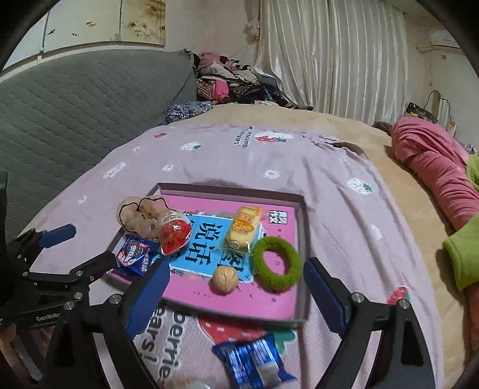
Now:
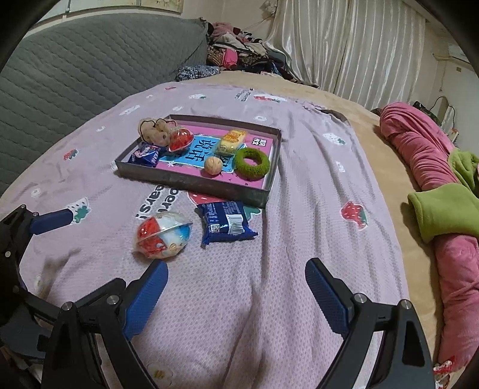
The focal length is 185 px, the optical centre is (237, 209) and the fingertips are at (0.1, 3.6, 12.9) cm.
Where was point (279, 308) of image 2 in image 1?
out of view
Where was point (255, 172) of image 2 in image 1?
[284, 285]
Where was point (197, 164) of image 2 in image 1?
[202, 270]
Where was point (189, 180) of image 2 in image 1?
[198, 308]
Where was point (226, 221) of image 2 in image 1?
[258, 377]
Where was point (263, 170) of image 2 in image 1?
[295, 280]
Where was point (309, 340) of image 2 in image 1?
out of view
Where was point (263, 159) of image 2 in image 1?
[292, 257]
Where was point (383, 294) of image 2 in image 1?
out of view
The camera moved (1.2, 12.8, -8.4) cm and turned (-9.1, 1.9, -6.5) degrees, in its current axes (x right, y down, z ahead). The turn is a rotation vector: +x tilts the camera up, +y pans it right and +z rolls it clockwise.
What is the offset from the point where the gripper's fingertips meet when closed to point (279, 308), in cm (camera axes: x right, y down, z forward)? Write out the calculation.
In image 1: out of view, so can't triangulate
Estimated depth ~ 17.4 cm
Right of the camera ~ 4.5 cm
Down from the camera ~ 10.6 cm
From the fingertips = (right, down, depth) - fingertips = (4.5, 10.6, 17.4) - (0.1, 3.6, 12.9) = (4.4, 7.0, 4.5) cm
Is that point where the fingertips would close? no
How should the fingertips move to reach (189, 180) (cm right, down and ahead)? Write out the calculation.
In image 1: (198, 308)
Lens distortion: too large to triangulate
Estimated depth ~ 28.7 cm
Right of the camera ~ -7.8 cm
Down from the camera ~ -4.7 cm
From the fingertips = (right, down, depth) - fingertips = (-7.8, -4.7, 28.7) - (0.1, 3.6, 12.9) = (-7.9, -8.3, 15.8) cm
Is that point where the fingertips would close? no
